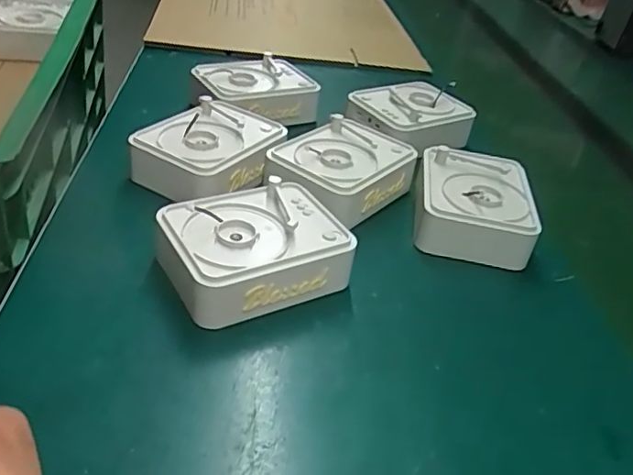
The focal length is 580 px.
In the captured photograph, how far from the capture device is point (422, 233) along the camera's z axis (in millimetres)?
483

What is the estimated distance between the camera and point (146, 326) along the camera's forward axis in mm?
386

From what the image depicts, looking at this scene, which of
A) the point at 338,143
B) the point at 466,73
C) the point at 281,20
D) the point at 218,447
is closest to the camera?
the point at 218,447

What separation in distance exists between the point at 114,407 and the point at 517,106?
0.771 meters

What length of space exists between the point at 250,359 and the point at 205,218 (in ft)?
0.347

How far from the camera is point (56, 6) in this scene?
2.537ft

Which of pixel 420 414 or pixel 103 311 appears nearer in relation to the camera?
pixel 420 414

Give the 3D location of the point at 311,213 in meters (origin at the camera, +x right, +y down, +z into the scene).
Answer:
(-0.004, -0.019, 0.441)

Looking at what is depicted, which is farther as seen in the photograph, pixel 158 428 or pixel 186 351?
pixel 186 351

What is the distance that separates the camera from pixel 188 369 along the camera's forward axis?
0.359 m

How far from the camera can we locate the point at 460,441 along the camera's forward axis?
34.5 cm

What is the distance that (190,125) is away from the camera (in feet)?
1.706

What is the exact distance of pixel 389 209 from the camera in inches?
21.00

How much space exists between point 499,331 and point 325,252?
14.2cm

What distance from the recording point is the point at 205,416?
1.083ft

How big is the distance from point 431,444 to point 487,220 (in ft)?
0.649

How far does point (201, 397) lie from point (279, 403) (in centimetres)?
4.7

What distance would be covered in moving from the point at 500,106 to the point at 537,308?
54.0cm

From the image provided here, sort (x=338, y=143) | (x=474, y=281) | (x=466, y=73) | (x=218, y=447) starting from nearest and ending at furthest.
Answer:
(x=218, y=447) < (x=474, y=281) < (x=338, y=143) < (x=466, y=73)

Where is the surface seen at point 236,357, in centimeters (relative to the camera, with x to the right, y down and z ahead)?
(-5.2, 7.7, 37.3)

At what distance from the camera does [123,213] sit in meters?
0.494

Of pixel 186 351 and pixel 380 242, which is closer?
pixel 186 351

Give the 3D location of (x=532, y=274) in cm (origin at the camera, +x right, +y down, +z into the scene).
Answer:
(18.4, 3.2, 49.5)
